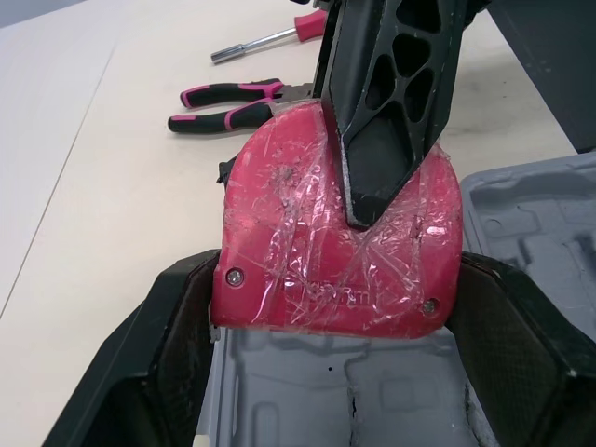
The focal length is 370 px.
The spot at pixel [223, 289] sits 8.2 centimeters from the camera.
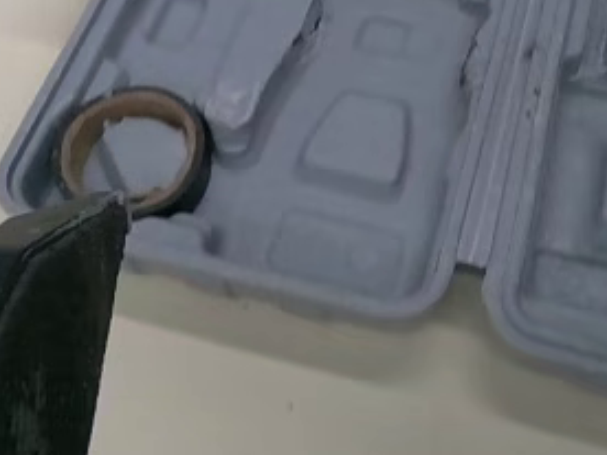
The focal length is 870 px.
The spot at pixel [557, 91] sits 23.0 centimeters from the camera.
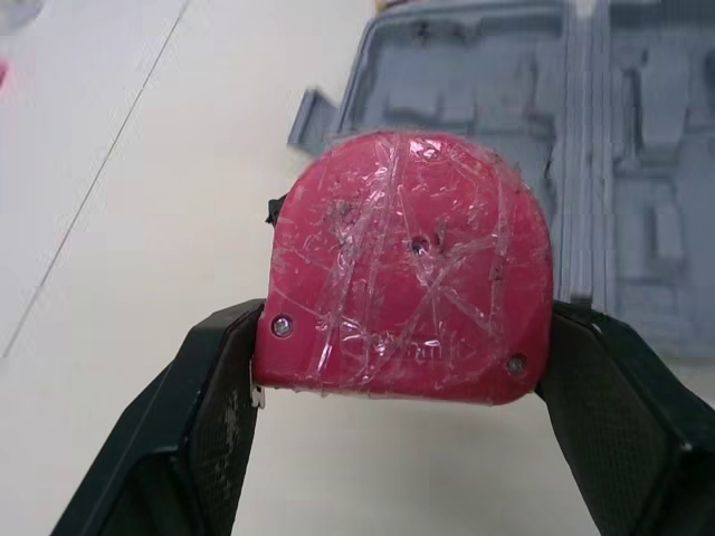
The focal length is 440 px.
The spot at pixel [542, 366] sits 8.3 centimeters from the camera.
